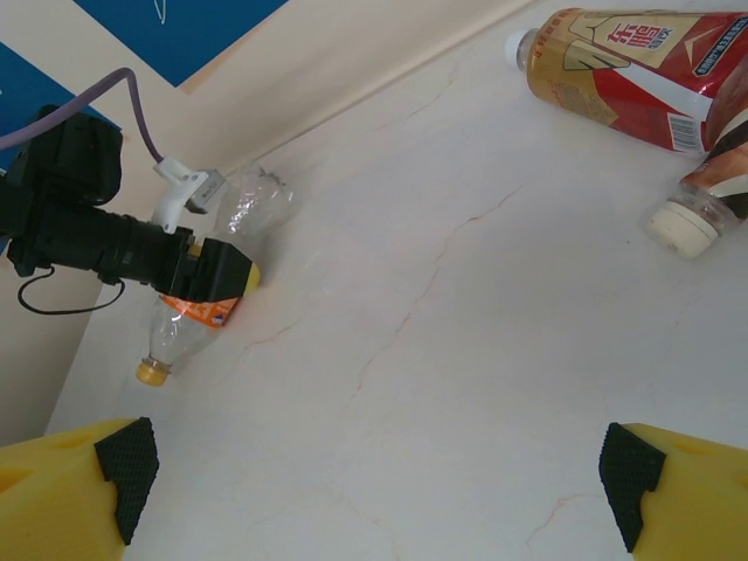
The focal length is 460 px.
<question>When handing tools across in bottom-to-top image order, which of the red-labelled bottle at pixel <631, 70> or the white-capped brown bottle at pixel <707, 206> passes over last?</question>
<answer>the red-labelled bottle</answer>
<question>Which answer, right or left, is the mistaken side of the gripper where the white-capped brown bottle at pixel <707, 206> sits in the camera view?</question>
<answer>left</answer>
